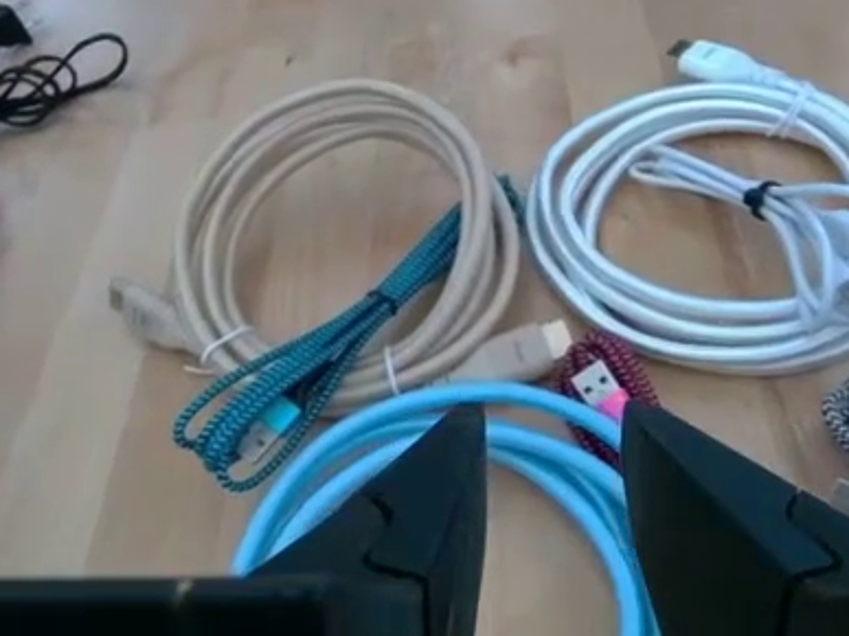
### Is the gripper going to be short of the light-blue coil at pixel (558, 474) even after moving 0.07 m in the direction it points? Write 1 for yes and 0 for no.
1

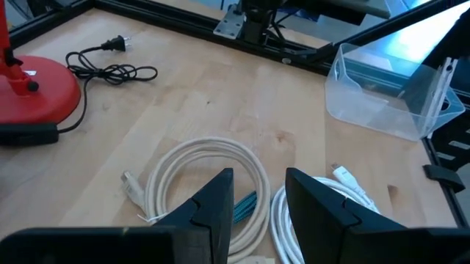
### Is the gripper going to be short of the cream coil at pixel (202, 176) even after moving 0.12 m in the direction it points? Write 1 for yes and 0 for no.
1

